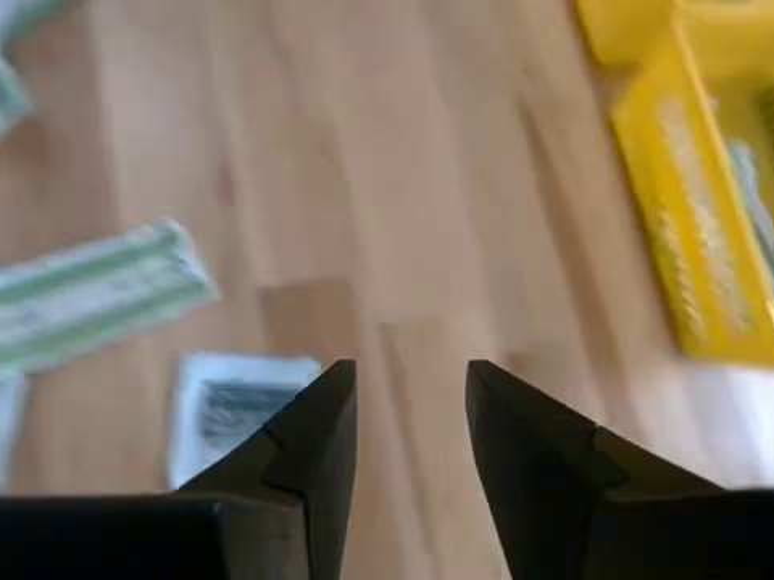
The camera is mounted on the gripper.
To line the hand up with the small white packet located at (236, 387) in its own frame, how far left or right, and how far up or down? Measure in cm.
It's 5.9cm to the left and 4.3cm down.
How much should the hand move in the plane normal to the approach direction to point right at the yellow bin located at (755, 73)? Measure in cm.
Move the gripper 17.9cm to the right and 6.6cm up.
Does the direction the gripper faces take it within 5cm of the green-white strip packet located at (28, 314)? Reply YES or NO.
NO
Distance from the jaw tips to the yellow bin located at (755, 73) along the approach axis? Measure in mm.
Close to 181mm.
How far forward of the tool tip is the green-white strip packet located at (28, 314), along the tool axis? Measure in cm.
6.2cm forward.
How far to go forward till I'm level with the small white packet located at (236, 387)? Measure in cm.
6.8cm more.
